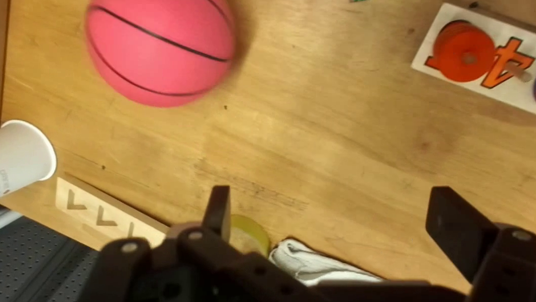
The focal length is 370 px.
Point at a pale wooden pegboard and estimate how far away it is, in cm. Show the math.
Location: (517, 93)
Edge pixels: (496, 99), (522, 28)
Size in pixels = sqrt((522 - 496)^2 + (99 - 28)^2) = 76 px
Physical size: about 5.6 cm
Depth = focal length * physical size / size in pixels = 370 * 5.6 / 76 = 27.3 cm
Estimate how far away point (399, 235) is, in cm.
39.5
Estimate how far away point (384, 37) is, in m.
0.319
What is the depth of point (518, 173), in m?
0.334
